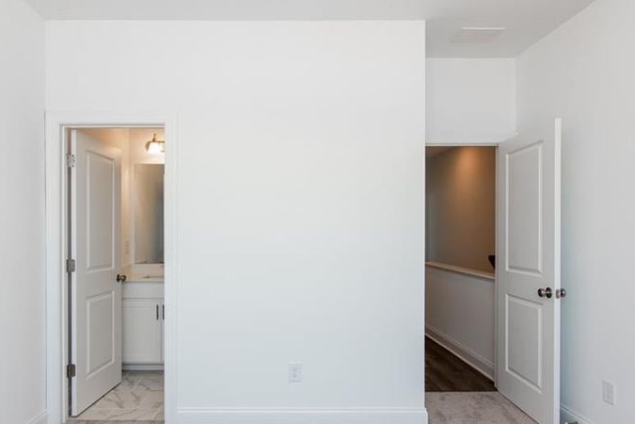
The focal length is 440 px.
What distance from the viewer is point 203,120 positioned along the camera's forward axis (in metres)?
2.73

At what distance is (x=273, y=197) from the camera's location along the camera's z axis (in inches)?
108

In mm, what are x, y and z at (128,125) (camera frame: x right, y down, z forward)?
(-1210, -547, 2721)

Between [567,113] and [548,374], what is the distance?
5.32 feet

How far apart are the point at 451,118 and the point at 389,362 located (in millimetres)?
1841

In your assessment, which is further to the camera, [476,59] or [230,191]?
[476,59]

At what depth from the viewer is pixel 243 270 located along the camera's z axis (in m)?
2.71

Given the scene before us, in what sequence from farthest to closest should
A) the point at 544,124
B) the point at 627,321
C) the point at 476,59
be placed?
the point at 476,59
the point at 544,124
the point at 627,321

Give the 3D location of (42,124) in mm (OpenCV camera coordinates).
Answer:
(-1723, -545, 2622)

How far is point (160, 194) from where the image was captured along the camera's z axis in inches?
161

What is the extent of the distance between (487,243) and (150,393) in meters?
3.60

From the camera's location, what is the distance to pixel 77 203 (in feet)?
9.12

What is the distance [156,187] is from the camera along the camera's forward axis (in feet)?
13.4

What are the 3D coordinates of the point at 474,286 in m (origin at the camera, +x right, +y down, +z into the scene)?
(1.48, 0.72, 4.28)

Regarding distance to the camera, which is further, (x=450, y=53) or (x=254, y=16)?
(x=450, y=53)

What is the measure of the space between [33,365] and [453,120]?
3289 mm

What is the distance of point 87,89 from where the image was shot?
8.80 ft

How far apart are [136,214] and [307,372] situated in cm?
234

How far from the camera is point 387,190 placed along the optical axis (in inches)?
111

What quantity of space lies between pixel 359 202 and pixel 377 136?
43 centimetres

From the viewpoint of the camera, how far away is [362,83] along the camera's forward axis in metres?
2.85

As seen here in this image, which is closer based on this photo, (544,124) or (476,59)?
(544,124)

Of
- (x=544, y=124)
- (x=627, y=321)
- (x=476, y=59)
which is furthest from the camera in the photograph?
(x=476, y=59)
